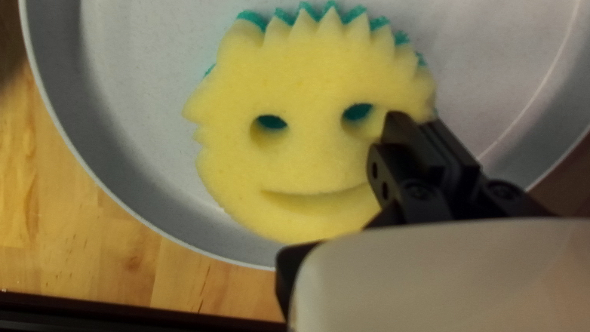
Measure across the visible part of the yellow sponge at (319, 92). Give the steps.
Actual span ≈ 9.9 cm
Endpoints: (241, 224), (366, 14)
Apparent span = √((366 − 241)² + (224 − 14)²) = 244 px
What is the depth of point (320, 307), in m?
0.066
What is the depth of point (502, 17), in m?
0.178
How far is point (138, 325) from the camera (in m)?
0.260
